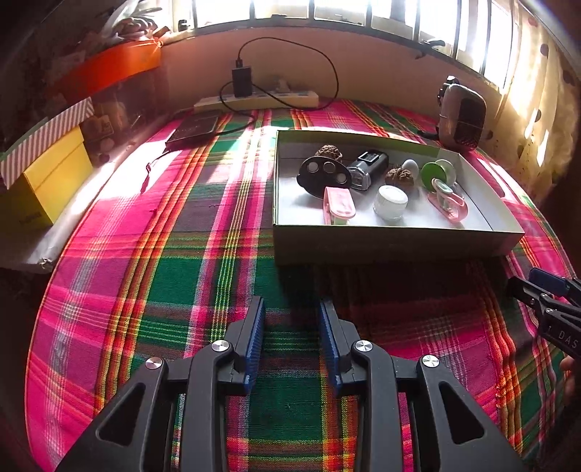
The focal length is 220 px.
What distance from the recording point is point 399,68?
0.390 meters

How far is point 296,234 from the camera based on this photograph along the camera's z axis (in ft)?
0.401

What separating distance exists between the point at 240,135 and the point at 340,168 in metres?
0.179

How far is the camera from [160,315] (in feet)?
0.401

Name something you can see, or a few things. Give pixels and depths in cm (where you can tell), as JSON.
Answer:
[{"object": "black charger", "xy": [242, 81], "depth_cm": 35.6}, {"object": "power strip", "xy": [256, 99], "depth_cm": 37.0}, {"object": "plaid cloth", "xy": [145, 276], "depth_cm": 14.0}, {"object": "yellow box", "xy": [47, 184]}]

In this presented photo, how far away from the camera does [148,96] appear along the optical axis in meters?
0.364

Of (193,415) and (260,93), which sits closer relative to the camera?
(193,415)

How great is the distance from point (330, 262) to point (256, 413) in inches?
3.99

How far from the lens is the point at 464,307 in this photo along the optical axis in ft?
0.407

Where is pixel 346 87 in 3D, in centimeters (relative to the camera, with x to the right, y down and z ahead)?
(14.2, -40.5, 45.2)

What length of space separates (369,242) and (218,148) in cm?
23.0

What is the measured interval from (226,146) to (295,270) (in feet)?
0.679

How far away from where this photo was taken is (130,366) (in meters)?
0.097

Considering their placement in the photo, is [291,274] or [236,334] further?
[291,274]

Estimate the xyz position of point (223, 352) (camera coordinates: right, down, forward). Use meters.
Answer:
(-0.025, 0.040, 0.075)

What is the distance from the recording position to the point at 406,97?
1.489 ft

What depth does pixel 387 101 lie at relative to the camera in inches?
18.60

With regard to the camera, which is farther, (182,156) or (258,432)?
(182,156)
